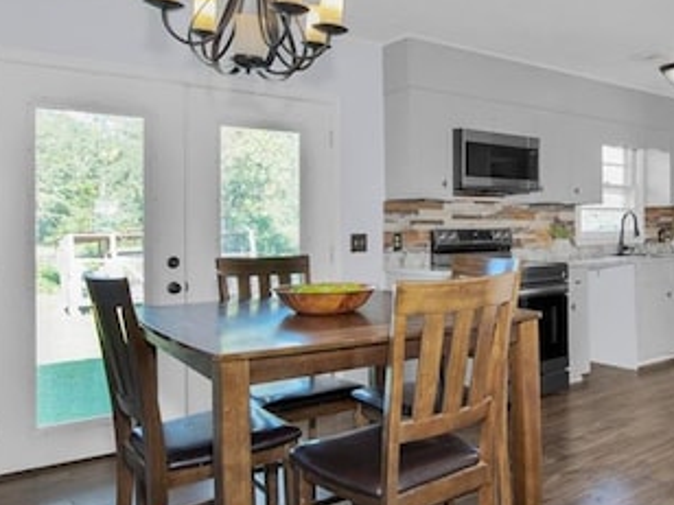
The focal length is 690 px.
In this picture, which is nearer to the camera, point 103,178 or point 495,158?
point 103,178

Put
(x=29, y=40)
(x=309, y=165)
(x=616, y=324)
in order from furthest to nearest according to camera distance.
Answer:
1. (x=616, y=324)
2. (x=309, y=165)
3. (x=29, y=40)

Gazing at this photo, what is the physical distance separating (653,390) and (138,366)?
377cm

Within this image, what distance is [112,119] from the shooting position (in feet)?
12.5

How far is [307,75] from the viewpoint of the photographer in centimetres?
430

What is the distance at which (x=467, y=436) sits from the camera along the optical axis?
363cm

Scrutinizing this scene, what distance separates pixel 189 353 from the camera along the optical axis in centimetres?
184

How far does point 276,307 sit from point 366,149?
212 cm

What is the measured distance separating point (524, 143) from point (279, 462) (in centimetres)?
342

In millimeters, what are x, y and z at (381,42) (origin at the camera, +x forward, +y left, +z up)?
(4547, -310, 1387)

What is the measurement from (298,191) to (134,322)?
2525 mm

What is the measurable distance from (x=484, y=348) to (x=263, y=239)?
2.54 meters

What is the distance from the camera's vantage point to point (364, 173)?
14.9 ft

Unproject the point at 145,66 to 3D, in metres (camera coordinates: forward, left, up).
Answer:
(3.86, 0.96, 0.98)

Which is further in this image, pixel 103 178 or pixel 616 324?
pixel 616 324

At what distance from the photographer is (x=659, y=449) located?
131 inches

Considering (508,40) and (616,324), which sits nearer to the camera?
(508,40)

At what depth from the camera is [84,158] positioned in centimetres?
376

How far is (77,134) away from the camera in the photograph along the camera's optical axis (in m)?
3.74

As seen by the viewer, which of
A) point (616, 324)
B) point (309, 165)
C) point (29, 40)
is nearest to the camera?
point (29, 40)

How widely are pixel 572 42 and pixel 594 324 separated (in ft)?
7.46

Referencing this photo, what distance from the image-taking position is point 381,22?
413 cm

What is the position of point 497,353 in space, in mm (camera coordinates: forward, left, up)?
(1859, -444, -277)
